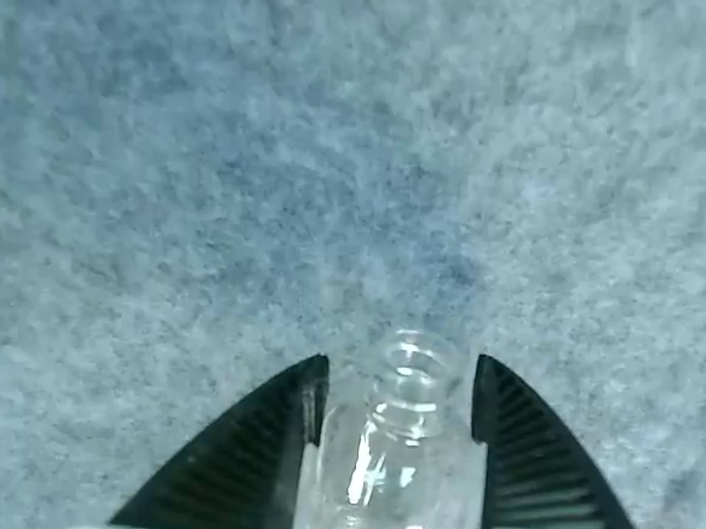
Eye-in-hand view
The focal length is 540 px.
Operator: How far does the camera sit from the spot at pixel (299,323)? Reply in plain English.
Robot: Close to 5.1 inches.
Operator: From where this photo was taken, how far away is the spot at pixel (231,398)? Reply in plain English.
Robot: Depth: 5.6 inches.
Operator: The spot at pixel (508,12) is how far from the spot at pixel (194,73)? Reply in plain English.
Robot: Looks like 2.4 inches.
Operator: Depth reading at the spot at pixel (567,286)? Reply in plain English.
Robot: The spot at pixel (567,286) sits about 4.8 inches away.
